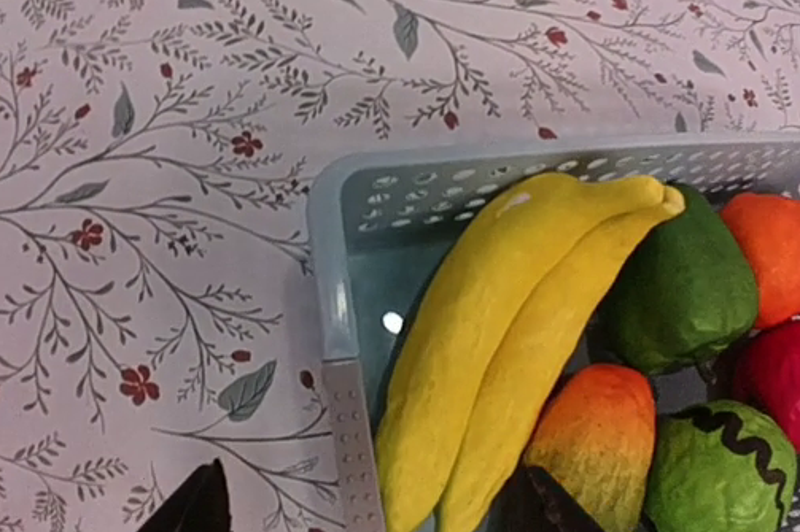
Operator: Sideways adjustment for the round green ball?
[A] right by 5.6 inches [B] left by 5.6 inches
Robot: A
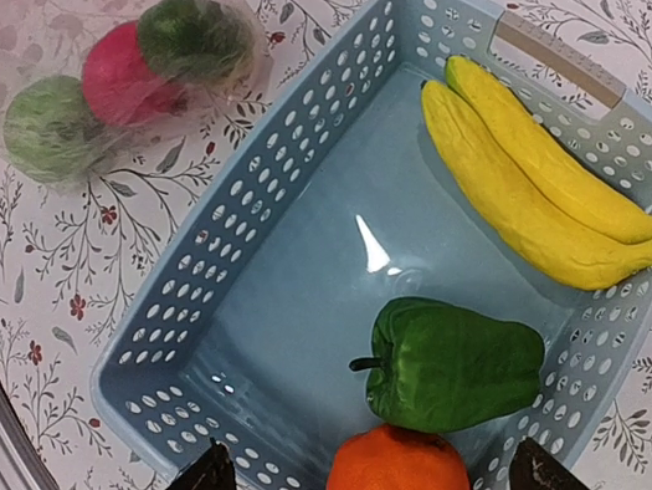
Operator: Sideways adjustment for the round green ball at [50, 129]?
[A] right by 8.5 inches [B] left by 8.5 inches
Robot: B
